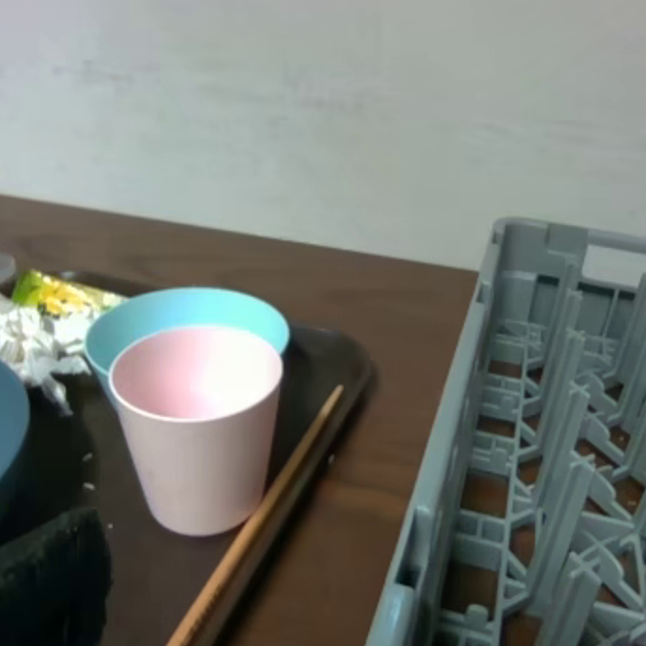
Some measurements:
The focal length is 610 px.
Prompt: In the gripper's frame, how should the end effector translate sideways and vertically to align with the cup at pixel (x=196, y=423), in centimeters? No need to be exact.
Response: left by 8 centimeters and down by 6 centimeters

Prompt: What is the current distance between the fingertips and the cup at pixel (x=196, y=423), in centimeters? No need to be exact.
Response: roughly 16 centimeters

